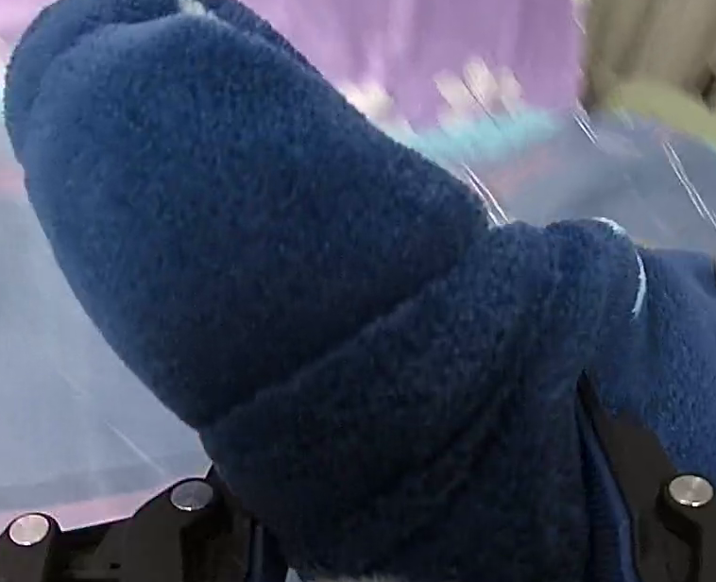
Prompt: What's the z-distance of pixel x=504, y=98 from the camera? Roughly is fine. Spell it out.
Response: one hundred four centimetres

Prompt: Which sits closer to the camera, pixel x=560, y=382 or pixel x=99, y=475, in this frame?
Response: pixel x=560, y=382

Prompt: Is pixel x=156, y=96 further back in the scene than pixel x=596, y=137? Yes or no?
Response: no

Prompt: checking depth order, pixel x=642, y=149 or pixel x=402, y=41 nearer the camera?
Response: pixel x=642, y=149

Prompt: Give an estimate of the distance between pixel x=156, y=96 and pixel x=596, y=137. Roughly is fine. Spell it out.
Response: eighty-seven centimetres

